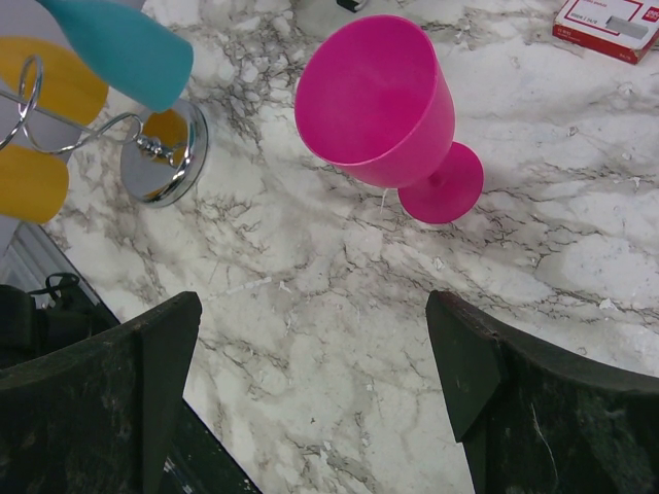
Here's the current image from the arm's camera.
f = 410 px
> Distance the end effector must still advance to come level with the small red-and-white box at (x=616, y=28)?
229 millimeters.
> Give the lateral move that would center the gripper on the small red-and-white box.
Right 220 millimeters.
